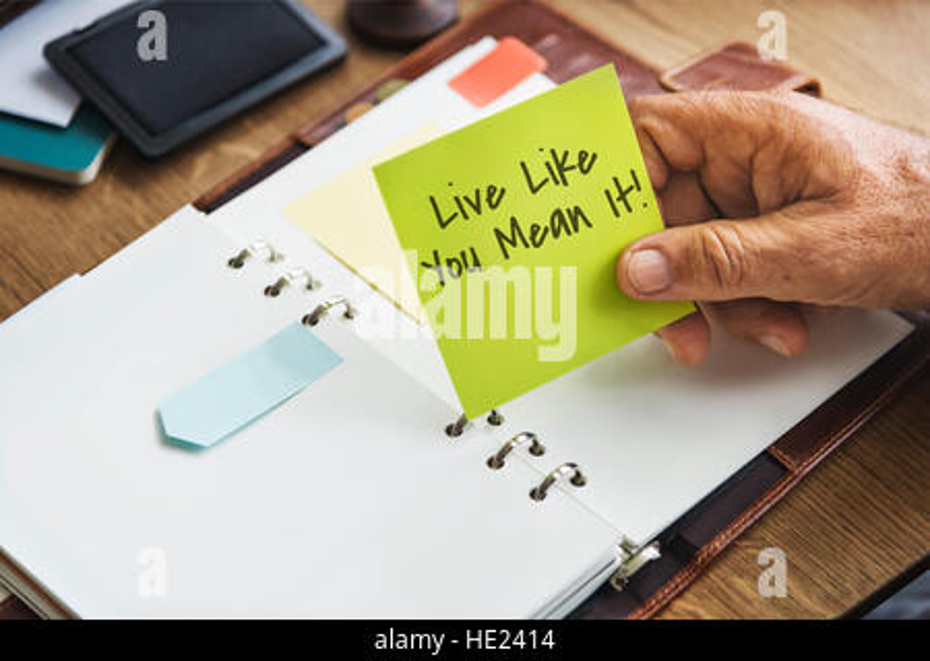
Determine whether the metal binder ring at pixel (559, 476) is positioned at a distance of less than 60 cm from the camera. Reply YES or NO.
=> YES
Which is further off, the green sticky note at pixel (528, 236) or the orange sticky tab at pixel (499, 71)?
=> the orange sticky tab
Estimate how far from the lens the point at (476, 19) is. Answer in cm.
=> 53.2 cm
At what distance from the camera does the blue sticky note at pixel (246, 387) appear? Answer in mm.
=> 407 mm
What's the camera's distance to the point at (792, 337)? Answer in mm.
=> 430 mm
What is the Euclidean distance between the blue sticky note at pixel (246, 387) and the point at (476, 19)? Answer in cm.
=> 18.5 cm
